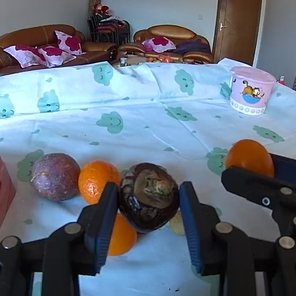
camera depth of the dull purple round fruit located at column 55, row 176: 178mm
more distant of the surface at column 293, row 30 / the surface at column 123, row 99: the surface at column 293, row 30
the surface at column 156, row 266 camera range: 154mm
